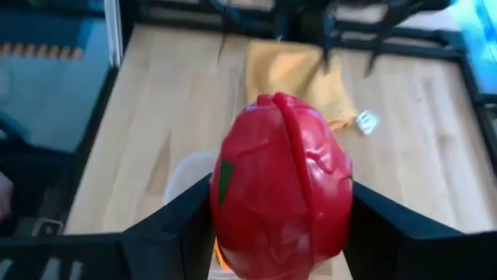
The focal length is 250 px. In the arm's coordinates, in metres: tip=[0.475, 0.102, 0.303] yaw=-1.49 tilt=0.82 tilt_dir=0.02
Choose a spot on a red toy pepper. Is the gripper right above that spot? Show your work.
Red toy pepper: pixel (281, 185)
Where the gripper would land: (277, 183)
Gap right in the image ≈ -0.005 m
Gap up in the image ≈ -0.011 m
Image right, in the arm's axes = (cos(yaw), sin(yaw)) = (cos(-1.49), sin(-1.49)) = (0.081, -0.997)
Image up, in the arm's axes = (-sin(yaw), cos(yaw)) = (0.997, 0.081)
Move = gap right * image right + gap up * image up = -0.005 * (0.081, -0.997) + (-0.011) * (0.997, 0.081) = (-0.011, 0.004) m
Goal = tip + move = (0.475, 0.102) + (-0.011, 0.004) = (0.464, 0.106) m
Length of the move = sqrt((-0.011)^2 + 0.004^2) = 0.012 m
Lined up (within 0.02 m)? 0.012 < 0.02, so yes
